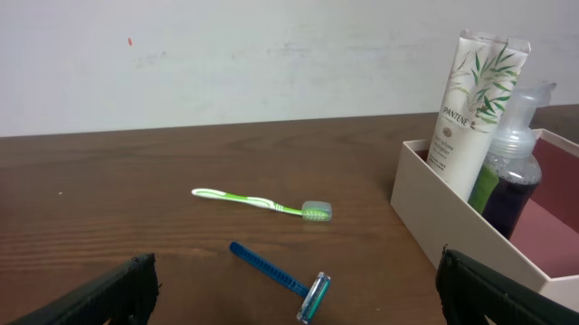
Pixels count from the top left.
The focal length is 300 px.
true width of the white Pantene tube at x=491, y=55 ... 5.2 cm
the white Pantene tube at x=491, y=55 depth value ... 23.4 cm
